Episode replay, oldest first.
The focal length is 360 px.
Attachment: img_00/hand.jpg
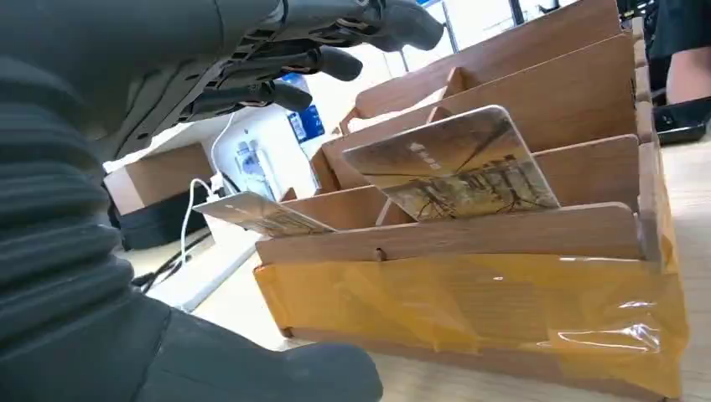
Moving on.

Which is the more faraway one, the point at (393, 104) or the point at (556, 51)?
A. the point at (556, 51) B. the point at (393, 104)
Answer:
B.
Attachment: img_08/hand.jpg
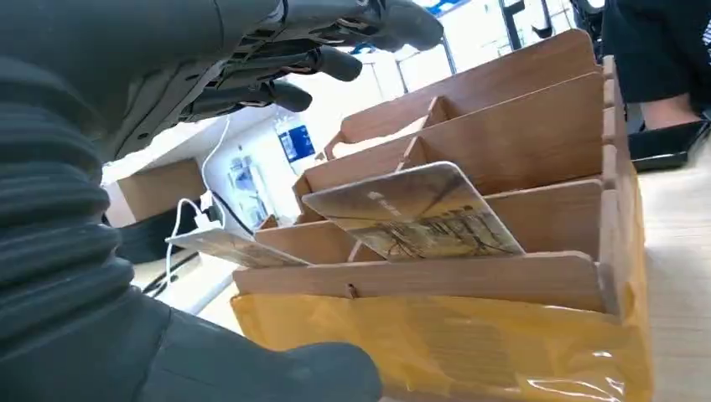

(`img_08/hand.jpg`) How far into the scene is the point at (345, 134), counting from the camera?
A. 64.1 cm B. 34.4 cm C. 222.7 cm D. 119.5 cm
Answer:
B.
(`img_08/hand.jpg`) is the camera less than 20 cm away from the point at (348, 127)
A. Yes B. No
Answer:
B.
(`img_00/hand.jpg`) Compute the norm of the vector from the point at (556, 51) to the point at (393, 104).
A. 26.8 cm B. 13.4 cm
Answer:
B.
